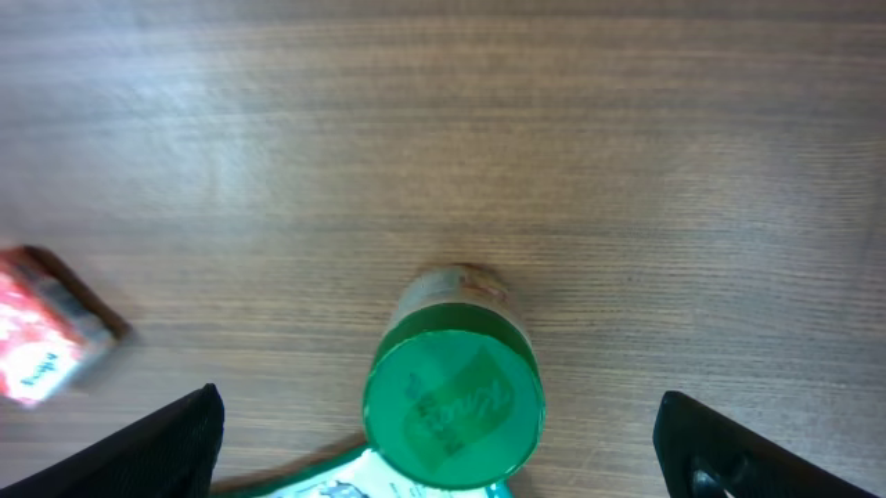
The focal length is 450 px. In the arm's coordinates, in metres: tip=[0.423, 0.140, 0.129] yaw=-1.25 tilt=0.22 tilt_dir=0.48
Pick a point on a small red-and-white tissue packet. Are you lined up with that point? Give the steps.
Small red-and-white tissue packet: at (57, 336)
Spot straight below the gripper: (446, 298)
Offset right in the picture ~ -0.202 m
Offset up in the picture ~ -0.040 m
Picture right, in the arm's axes = (cos(yaw), sin(yaw)) = (cos(-1.25), sin(-1.25)) = (0.315, -0.949)
Picture up, in the arm's axes = (-sin(yaw), cos(yaw)) = (0.949, 0.315)
Move = offset right * picture right + offset up * picture up = -0.202 * (0.315, -0.949) + (-0.040) * (0.949, 0.315) = (-0.102, 0.179) m
New position = tip + move = (0.423, 0.140) + (-0.102, 0.179) = (0.321, 0.319) m
Length of the move = sqrt((-0.102)**2 + 0.179**2) = 0.206 m
Lined up (within 0.02 m)? 0.206 >= 0.02, so no
